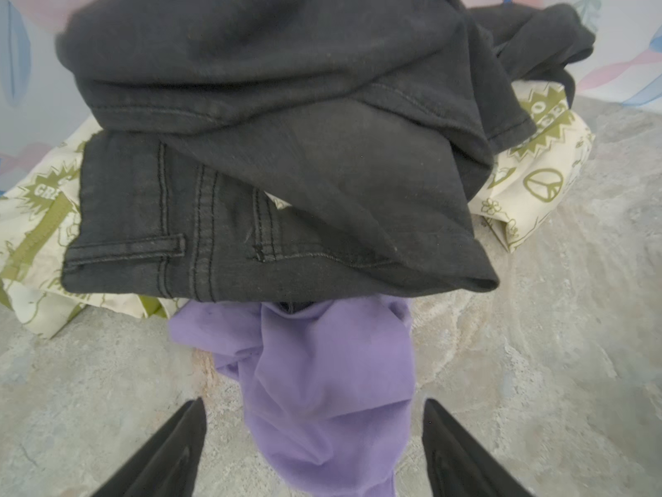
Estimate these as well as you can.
### Quick one: depth of pixel (x=422, y=258)? Reply in plain English.
I'd estimate 15.1 cm.

### What is the depth value of pixel (x=347, y=322)? Reply in plain English.
Close to 15.5 cm.

### What's the depth of pixel (x=210, y=268) in this frame? Reply in plain English.
Approximately 14.6 cm.

### What is the depth value of pixel (x=377, y=254)? Reply in plain English.
Estimated at 16.4 cm.

### What's the depth of pixel (x=224, y=414) in this frame? Reply in plain English.
18.3 cm.

